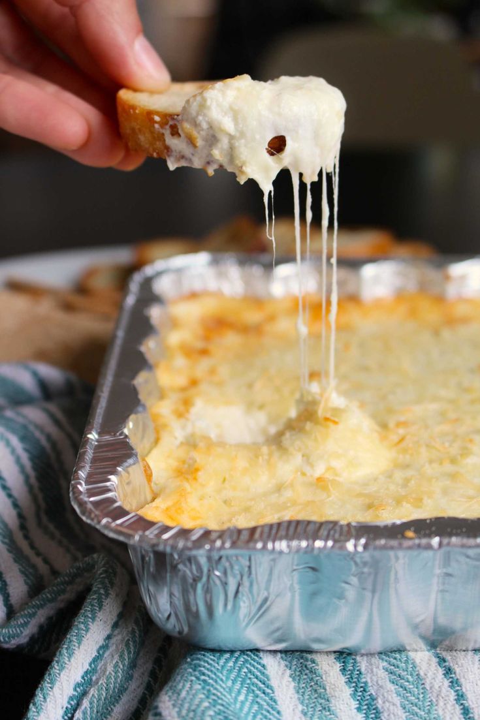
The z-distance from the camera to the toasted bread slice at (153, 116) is 0.410m.
